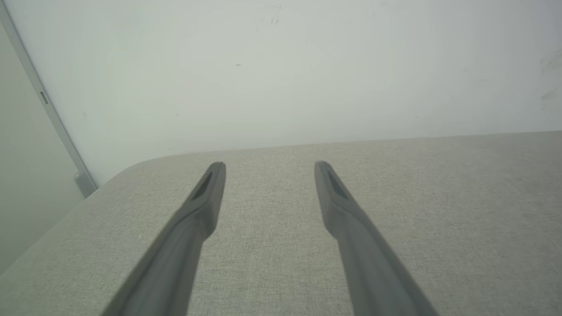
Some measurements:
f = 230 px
Query: Less than 1300mm between the lens and the grey vertical strip at pixel (x=53, y=118)?
(a) Yes (b) No
Result: a
Query: How far away from the viewer does point (x=346, y=24) sit?
(a) 538mm (b) 1145mm (c) 368mm (d) 784mm
Result: a
Query: Determine whether point (x=225, y=119) is located at a distance greater than 2000mm from the camera.
(a) No (b) Yes
Result: a
Query: Of the two, point (x=461, y=253) and point (x=119, y=44), which is closest to the camera?
(a) point (x=461, y=253) (b) point (x=119, y=44)
Result: a
